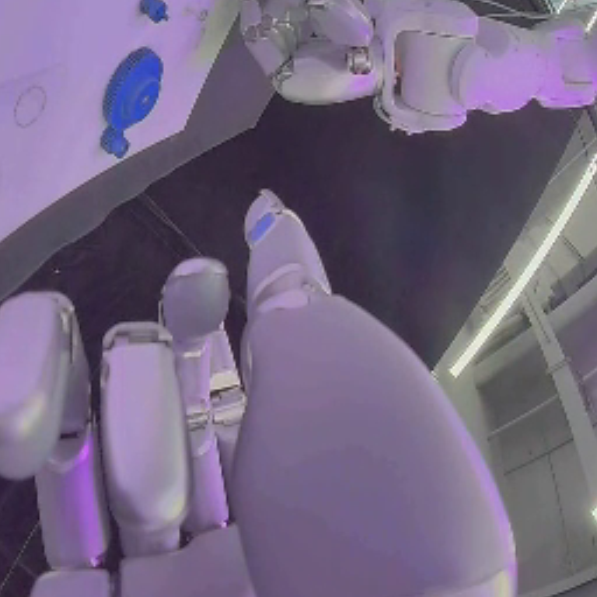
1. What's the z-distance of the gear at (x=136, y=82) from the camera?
8.1 in
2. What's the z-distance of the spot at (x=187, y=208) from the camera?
37.0 in
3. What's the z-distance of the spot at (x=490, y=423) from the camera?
98.9 in
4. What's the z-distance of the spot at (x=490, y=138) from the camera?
42.5 in
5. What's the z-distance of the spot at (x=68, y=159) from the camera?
8.0 in
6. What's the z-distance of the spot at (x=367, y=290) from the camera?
47.3 in
